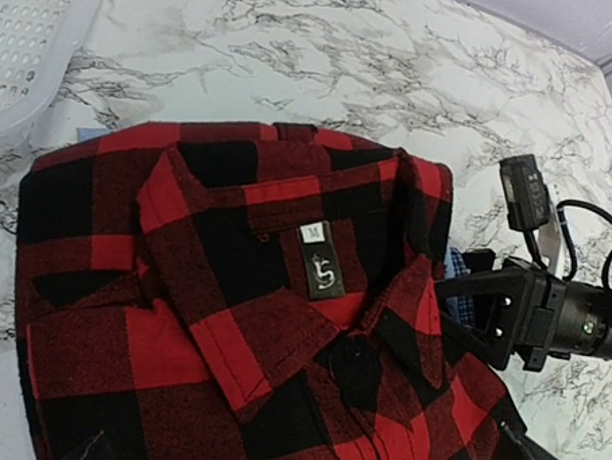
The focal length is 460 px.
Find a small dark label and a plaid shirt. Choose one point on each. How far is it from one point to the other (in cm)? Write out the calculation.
Small dark label: pixel (317, 246), depth ≈ 22.1 cm
Plaid shirt: pixel (267, 414), depth ≈ 17.3 cm
Difference in the image plane ≈ 7.0 cm
Depth difference = 22.1 - 17.3 = 4.8 cm
Total distance = √(difference in the image plane² + depth difference²) = √(7.0² + 4.8²) = 8.5 cm
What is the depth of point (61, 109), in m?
0.302
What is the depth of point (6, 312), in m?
0.252
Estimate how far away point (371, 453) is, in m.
0.182
